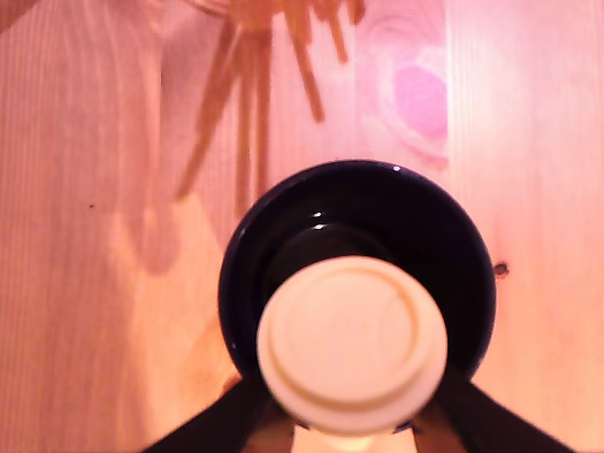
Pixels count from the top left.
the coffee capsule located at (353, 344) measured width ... 1.4 inches
